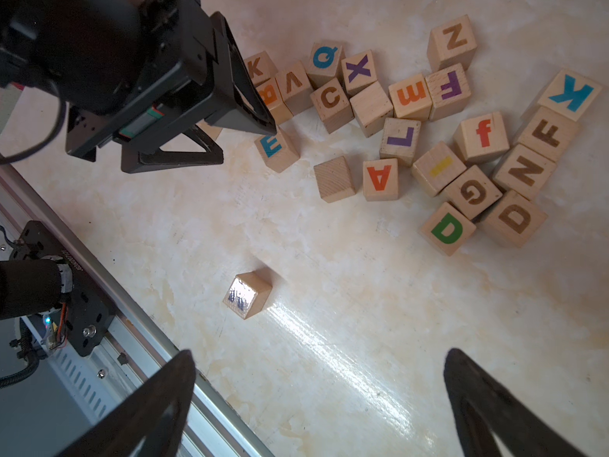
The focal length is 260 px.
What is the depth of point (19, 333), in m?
0.36
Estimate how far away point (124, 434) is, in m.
0.06
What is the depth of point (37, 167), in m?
0.38
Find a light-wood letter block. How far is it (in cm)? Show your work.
Location: (437, 169)
Edges: (424, 154), (449, 182)
Apparent size = sqrt((449 - 424)**2 + (182 - 154)**2) = 38 px
Real size ~ 2.9 cm
Depth = focal length * real size / apparent size = 260 * 2.9 / 38 = 19.8 cm
